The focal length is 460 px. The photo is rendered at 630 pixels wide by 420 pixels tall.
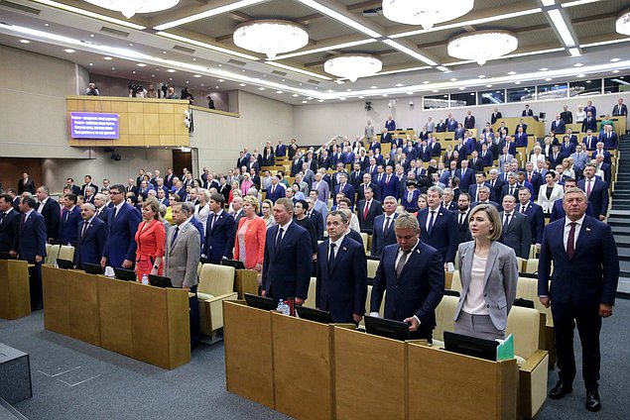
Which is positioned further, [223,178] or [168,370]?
[223,178]

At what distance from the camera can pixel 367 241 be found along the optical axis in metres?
7.04

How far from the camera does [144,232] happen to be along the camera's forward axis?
4746 millimetres

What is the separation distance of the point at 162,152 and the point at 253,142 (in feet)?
12.5

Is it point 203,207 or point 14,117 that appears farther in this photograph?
point 14,117

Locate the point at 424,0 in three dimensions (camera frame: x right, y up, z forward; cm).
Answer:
(179, 345, 755)

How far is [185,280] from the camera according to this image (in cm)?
439

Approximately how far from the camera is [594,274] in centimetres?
311

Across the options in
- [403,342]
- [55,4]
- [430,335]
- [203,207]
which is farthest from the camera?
[55,4]

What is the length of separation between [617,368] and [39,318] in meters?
6.38

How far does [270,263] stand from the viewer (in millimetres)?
3971

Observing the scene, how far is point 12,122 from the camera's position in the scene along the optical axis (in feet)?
39.9

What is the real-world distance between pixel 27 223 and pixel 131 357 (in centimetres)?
307

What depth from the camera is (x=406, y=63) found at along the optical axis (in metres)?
14.7

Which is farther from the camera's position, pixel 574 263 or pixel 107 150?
pixel 107 150

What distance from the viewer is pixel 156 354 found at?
417 cm

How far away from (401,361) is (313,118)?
20091 mm

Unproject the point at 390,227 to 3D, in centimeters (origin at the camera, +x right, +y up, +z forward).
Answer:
(88, -20, 539)

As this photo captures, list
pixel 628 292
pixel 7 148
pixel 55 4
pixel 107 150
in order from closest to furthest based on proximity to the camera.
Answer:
pixel 628 292 → pixel 55 4 → pixel 7 148 → pixel 107 150

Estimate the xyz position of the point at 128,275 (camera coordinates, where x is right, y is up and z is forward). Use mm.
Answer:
(-1798, -636, 4430)

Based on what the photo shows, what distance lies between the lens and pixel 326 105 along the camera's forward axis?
21.5 meters

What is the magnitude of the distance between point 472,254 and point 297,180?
8399 millimetres

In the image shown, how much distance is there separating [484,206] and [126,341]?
3.52 metres
